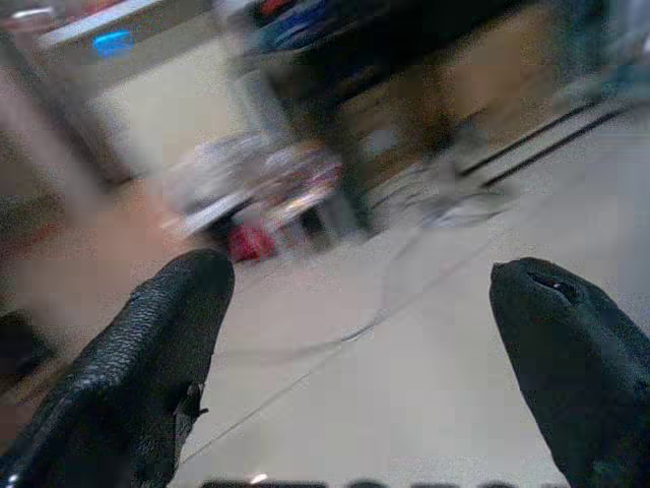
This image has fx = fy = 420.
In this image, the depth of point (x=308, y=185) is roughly 1.285m.
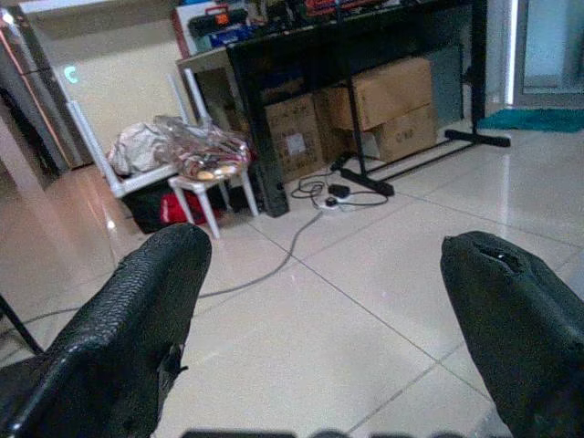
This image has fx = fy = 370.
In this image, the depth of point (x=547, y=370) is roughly 0.063m.
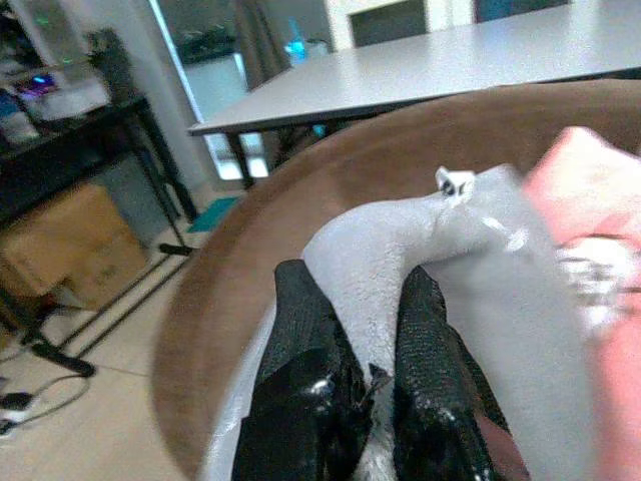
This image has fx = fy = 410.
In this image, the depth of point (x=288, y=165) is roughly 0.597m.
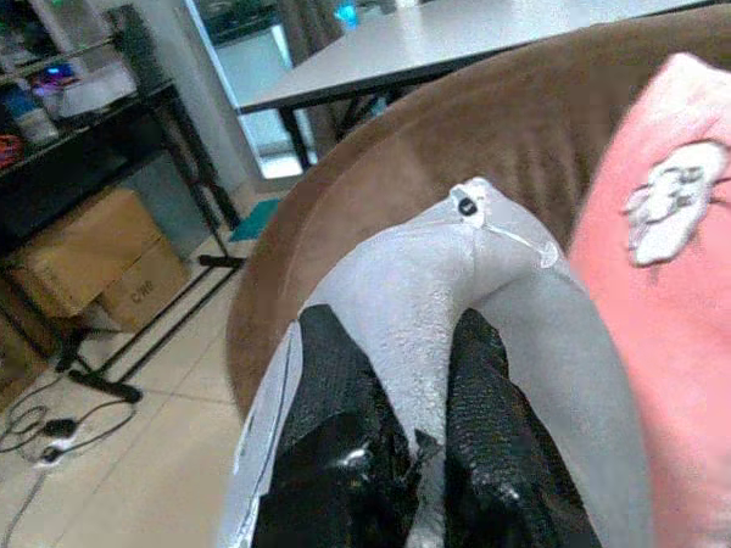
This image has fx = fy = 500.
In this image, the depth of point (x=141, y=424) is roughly 1.349m.
